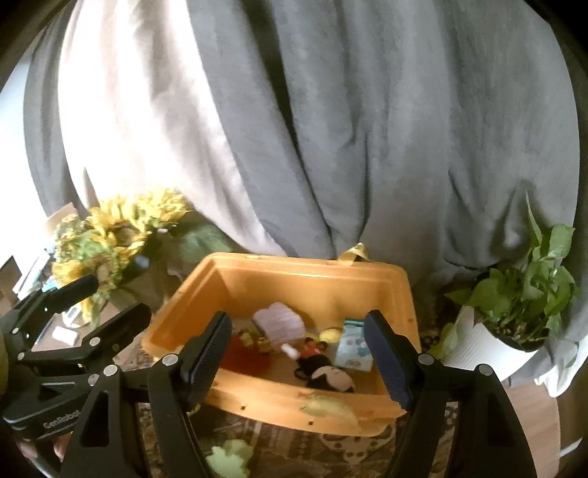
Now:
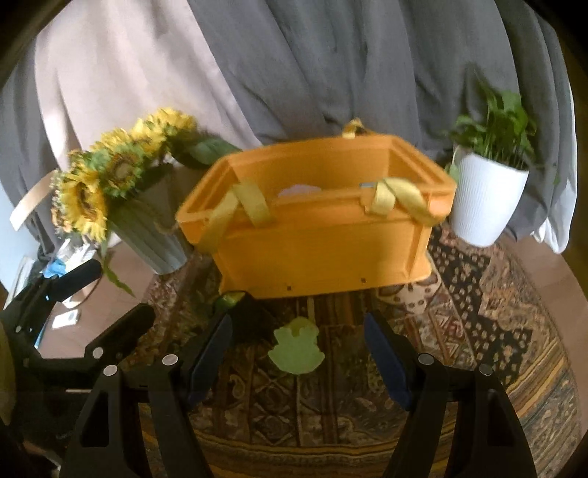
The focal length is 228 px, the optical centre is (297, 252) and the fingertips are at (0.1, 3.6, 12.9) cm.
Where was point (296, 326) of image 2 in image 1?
[231, 448]
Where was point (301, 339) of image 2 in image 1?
[231, 461]
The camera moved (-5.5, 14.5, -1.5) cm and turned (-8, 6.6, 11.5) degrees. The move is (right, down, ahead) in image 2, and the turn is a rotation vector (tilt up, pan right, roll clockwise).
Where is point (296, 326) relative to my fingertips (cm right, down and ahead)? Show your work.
In image 1: (231, 448)
Lens distortion: too large to triangulate
Depth by eye ≈ 22.3 cm
Right of the camera ≈ -0.1 cm
Down from the camera ≈ 7.5 cm
From the fingertips = (right, down, depth) - fingertips = (-0.1, 7.5, 22.3) - (0.1, 3.6, 12.9) = (-0.2, 3.9, 9.4) cm
Between the fingers? no
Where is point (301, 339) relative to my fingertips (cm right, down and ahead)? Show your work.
In image 1: (231, 461)
Lens distortion: too large to triangulate
Depth by eye ≈ 21.2 cm
Right of the camera ≈ 0.4 cm
Down from the camera ≈ 8.6 cm
From the fingertips = (right, down, depth) - fingertips = (0.4, 8.6, 21.2) - (0.1, 3.6, 12.9) = (0.3, 5.0, 8.3) cm
Between the fingers? no
